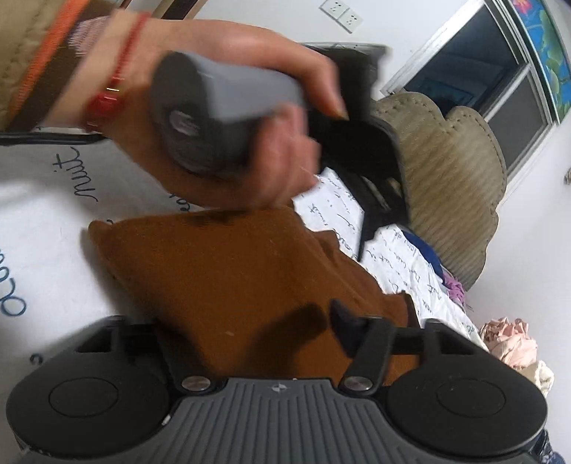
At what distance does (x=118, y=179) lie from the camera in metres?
0.153

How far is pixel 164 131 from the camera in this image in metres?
0.080

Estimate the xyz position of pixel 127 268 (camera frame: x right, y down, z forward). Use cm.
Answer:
(-6.2, 1.4, 9.4)

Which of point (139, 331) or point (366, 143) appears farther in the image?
point (366, 143)

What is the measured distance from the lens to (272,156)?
3.72 inches

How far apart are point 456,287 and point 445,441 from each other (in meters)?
1.287

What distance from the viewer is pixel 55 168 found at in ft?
0.383

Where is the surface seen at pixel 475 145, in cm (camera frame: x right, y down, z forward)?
(107.3, -49.2, 122.9)

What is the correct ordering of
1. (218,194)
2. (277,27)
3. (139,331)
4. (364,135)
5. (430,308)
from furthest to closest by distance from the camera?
(277,27)
(430,308)
(364,135)
(218,194)
(139,331)

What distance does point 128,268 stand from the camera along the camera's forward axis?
95 mm

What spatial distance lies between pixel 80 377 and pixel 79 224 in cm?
9.8

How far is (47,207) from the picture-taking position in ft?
0.336

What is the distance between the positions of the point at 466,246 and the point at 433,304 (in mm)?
1581

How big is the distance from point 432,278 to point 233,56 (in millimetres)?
591

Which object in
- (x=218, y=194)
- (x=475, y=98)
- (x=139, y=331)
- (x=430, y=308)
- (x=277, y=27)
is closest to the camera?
(x=139, y=331)

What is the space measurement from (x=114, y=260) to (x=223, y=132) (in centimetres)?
6.7

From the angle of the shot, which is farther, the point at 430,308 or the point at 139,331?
the point at 430,308

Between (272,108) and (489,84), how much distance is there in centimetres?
185.7

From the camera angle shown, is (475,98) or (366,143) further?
(475,98)

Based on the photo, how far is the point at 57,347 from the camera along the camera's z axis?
7.2cm

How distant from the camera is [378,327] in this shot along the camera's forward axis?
86mm

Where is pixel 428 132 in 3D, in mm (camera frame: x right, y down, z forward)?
(701, -492, 1162)

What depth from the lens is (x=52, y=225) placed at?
0.100 metres
